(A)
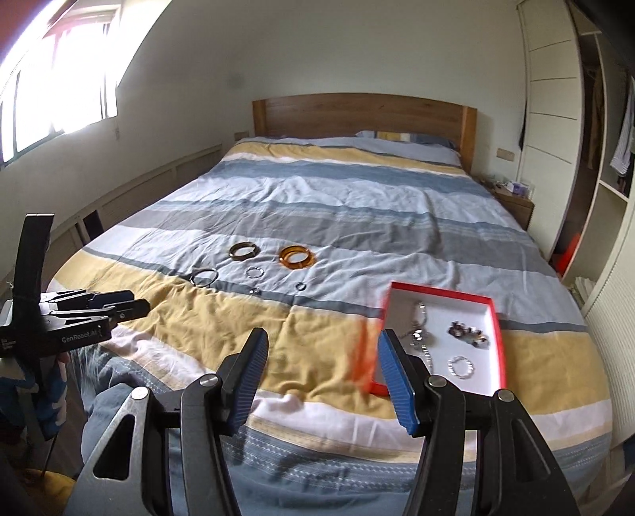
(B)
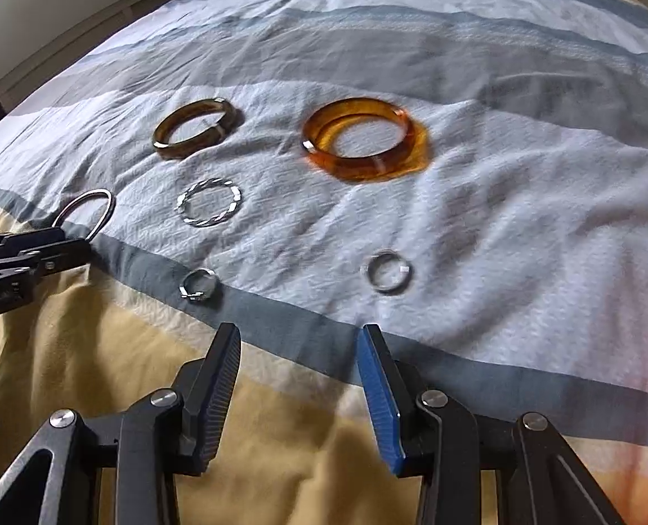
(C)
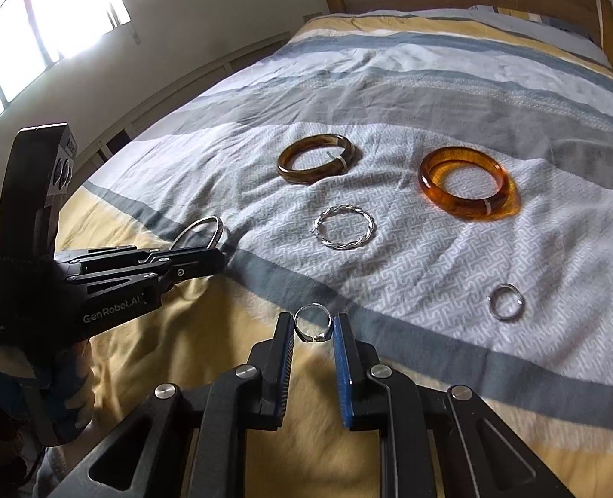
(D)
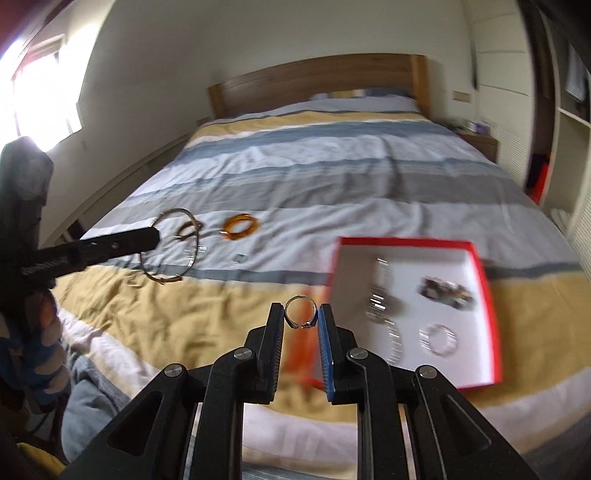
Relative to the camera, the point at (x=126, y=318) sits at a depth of 31 centimeters.
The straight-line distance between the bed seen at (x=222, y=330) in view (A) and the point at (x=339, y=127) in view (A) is 183 centimeters.
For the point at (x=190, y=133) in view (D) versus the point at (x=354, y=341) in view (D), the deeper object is the point at (x=190, y=133) in view (D).
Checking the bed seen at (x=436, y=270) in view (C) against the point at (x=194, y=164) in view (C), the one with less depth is the bed seen at (x=436, y=270) in view (C).
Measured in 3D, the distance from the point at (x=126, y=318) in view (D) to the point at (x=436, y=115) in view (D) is 218 centimeters.
